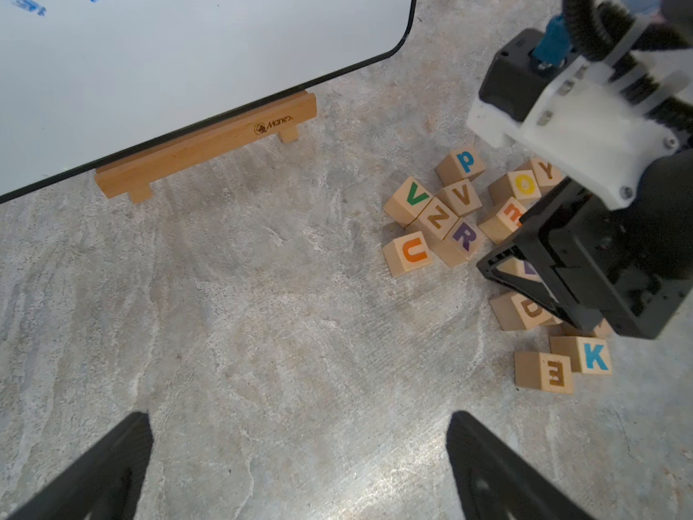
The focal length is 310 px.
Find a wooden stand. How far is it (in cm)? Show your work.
Position in the image: (207, 152)
Edges: (103, 191), (316, 108)
Apparent span = √((316 − 103)² + (191 − 108)²) = 229 px
True span ≈ 19.0 cm
Distance = focal length × true span / apparent span = 310 × 19.0 / 229 = 25.7 cm
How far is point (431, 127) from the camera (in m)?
0.35
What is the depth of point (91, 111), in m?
0.22
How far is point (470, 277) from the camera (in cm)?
31.4
